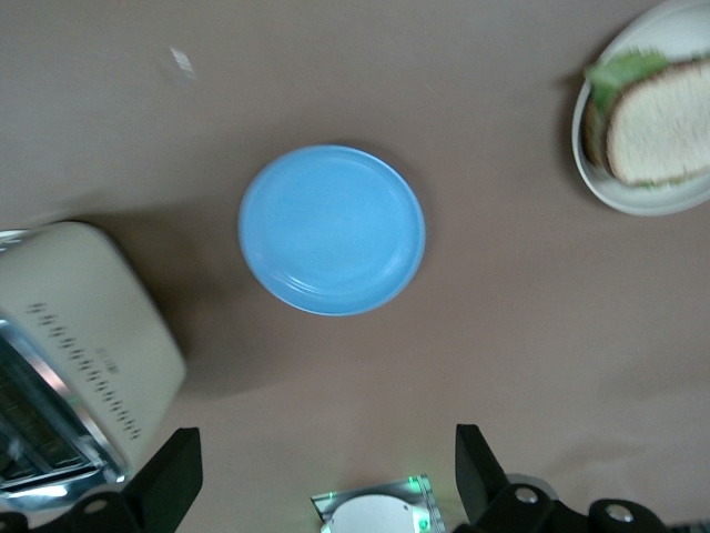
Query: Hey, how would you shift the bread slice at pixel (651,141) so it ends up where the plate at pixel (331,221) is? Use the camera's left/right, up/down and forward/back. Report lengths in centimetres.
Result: Left: 31.0 centimeters / down: 6.9 centimeters / forward: 7.1 centimeters.
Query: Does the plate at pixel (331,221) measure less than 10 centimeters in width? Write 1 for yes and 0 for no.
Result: 0
